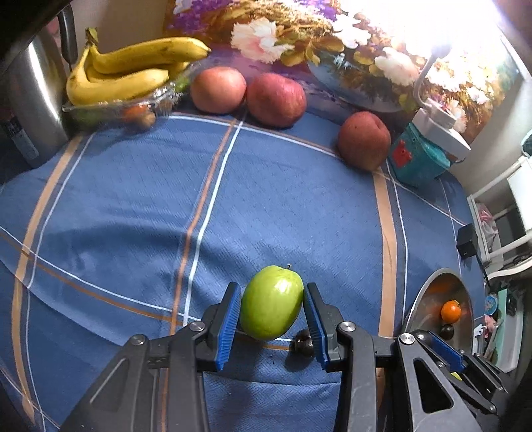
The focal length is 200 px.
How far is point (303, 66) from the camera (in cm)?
21.7
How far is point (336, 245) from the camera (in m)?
0.200
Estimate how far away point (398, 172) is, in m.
0.276
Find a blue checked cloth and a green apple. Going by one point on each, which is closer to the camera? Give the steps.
Blue checked cloth: pixel (130, 233), depth ≈ 15.4 cm
Green apple: pixel (272, 299), depth ≈ 11.3 cm
Comparison: 11.3 < 15.4
Closer: green apple
